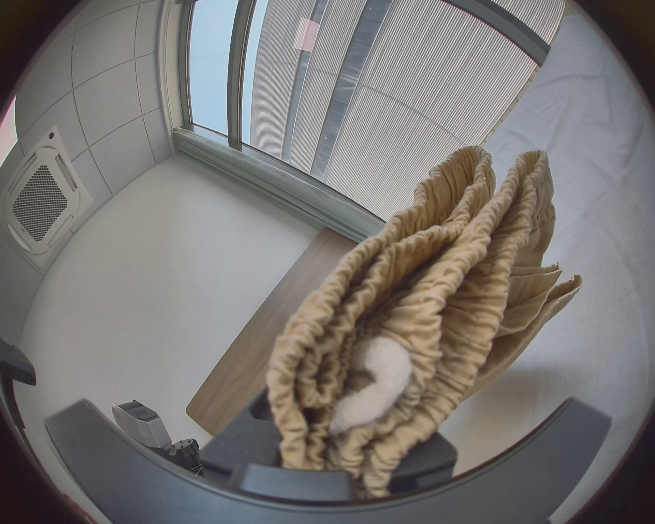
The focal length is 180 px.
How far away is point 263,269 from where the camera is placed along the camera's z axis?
44.06 inches

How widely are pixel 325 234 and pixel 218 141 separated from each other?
1.35 meters

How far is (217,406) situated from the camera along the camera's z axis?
2.081ft

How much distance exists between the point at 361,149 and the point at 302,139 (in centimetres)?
45.2

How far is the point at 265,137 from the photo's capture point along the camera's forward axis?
3.969ft

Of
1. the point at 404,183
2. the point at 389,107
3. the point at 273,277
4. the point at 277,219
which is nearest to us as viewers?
the point at 389,107

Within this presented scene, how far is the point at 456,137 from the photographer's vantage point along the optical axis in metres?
0.62

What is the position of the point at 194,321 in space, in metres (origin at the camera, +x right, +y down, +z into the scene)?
(-0.756, 0.340, 0.831)

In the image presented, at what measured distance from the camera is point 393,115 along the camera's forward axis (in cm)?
72.1

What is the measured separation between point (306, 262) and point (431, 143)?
3.337 feet

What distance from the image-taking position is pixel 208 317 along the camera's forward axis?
2.853ft

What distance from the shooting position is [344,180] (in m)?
1.17

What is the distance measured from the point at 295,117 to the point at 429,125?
0.85 m

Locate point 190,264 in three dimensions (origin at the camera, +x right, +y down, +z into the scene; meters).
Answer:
(-0.903, 0.016, 0.987)

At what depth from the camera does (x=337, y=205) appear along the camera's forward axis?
116.7 cm

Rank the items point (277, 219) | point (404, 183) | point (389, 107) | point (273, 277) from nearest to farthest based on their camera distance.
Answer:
point (389, 107), point (404, 183), point (273, 277), point (277, 219)

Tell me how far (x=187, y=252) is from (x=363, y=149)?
4.366 feet

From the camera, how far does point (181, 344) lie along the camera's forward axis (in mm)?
747

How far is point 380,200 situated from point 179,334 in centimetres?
149.2

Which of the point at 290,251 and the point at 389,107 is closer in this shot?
the point at 389,107

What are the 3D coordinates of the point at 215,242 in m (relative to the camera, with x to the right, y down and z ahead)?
(-0.786, -0.142, 1.116)

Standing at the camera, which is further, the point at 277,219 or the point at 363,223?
the point at 277,219

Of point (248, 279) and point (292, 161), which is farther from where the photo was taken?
point (292, 161)
